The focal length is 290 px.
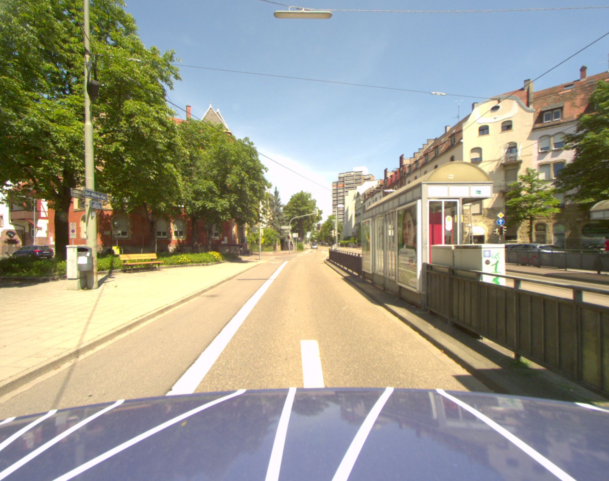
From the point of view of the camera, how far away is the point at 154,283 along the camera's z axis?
11.0 metres

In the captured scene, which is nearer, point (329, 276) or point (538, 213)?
point (329, 276)

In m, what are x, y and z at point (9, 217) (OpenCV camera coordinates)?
(-42.20, -3.23, 39.27)

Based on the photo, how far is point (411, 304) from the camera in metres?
6.29

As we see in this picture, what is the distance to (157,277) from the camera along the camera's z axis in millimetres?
12592

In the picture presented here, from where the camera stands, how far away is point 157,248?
29.2m

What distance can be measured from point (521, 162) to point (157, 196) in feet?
133

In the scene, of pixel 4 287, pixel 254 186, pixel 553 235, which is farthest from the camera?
pixel 553 235

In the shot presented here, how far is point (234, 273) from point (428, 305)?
37.3ft

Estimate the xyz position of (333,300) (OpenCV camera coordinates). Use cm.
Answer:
(81, 171, 821)

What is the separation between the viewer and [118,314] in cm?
636

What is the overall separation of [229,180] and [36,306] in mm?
14845

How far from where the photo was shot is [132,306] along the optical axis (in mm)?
7172

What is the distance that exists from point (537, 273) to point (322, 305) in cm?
1171

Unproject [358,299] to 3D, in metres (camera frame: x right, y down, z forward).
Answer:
(1.52, 1.70, 8.29)

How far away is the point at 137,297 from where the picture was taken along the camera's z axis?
26.9 feet

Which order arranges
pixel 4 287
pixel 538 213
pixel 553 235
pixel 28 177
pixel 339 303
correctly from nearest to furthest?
1. pixel 339 303
2. pixel 4 287
3. pixel 28 177
4. pixel 538 213
5. pixel 553 235

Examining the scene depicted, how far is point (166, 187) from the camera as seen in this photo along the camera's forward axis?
15.4 m

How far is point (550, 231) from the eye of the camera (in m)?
35.0

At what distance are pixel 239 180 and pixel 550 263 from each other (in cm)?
1836

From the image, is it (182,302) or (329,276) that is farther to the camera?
(329,276)

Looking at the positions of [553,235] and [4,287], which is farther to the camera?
[553,235]

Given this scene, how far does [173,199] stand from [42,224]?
1509 inches
